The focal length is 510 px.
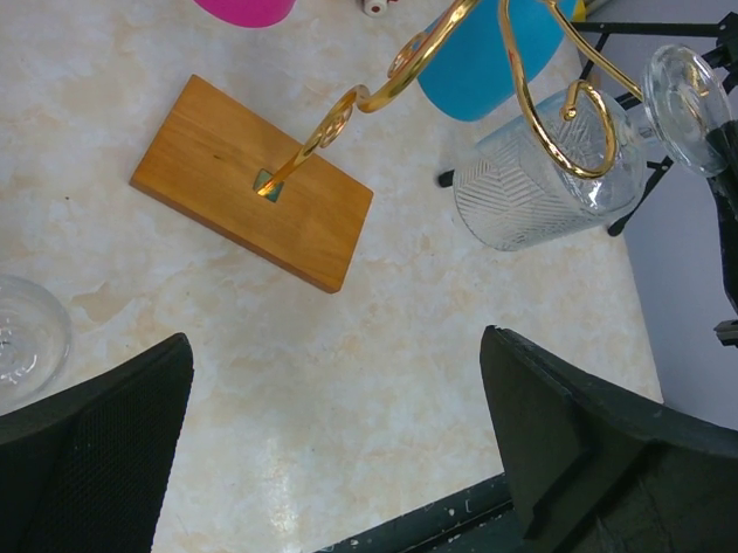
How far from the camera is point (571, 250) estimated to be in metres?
0.752

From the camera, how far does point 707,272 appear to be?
0.804m

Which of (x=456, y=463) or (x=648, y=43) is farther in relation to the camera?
(x=648, y=43)

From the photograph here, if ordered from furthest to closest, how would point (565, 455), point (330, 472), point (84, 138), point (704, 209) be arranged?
point (704, 209) → point (330, 472) → point (84, 138) → point (565, 455)

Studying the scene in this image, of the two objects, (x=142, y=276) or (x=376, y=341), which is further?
(x=376, y=341)

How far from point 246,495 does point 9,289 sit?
24.8 cm

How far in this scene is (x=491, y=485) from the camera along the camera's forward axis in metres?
0.583

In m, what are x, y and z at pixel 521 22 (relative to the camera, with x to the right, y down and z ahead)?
(0.104, -0.175, 0.352)

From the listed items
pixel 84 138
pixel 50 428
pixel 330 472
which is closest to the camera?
pixel 50 428

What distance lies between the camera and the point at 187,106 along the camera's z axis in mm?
440

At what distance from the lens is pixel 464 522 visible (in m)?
0.551

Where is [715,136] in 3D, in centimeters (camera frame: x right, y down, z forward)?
(14.0, -5.7, 21.0)

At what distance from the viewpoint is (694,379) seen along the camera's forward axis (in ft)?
2.738

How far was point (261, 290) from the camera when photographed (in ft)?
1.538

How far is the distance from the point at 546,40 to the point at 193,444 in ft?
1.340

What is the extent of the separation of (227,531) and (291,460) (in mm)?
78

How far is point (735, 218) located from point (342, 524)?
1.311 feet

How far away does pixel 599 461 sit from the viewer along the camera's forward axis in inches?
3.33

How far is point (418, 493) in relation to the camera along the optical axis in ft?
1.713

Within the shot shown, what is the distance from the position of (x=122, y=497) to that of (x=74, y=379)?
32.6cm

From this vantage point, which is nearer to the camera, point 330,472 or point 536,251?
point 330,472

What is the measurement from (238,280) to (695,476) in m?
0.426

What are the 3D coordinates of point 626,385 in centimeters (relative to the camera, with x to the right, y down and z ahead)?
(37.9, 16.1, 76.3)
